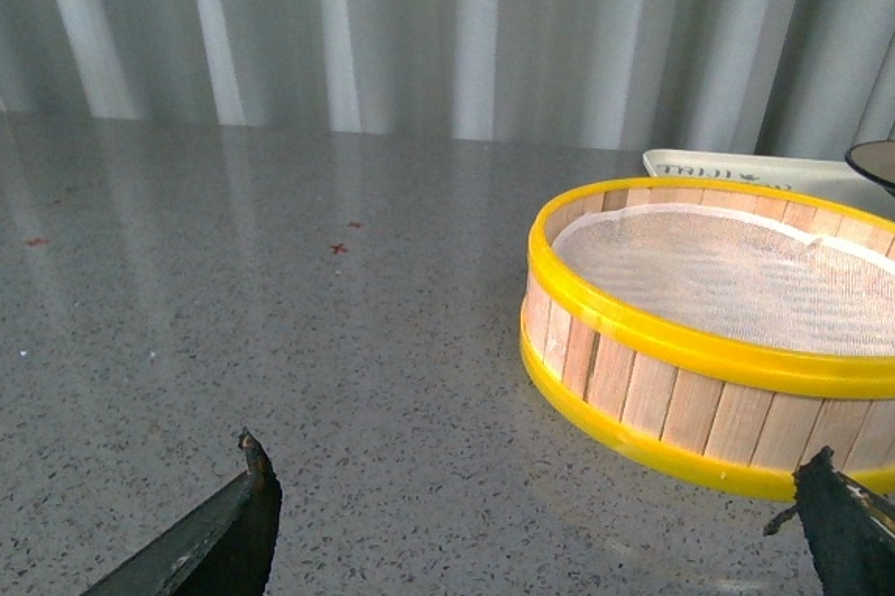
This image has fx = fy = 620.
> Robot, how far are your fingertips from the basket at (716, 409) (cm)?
around 15.5 cm
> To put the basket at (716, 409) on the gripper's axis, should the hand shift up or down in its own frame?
down
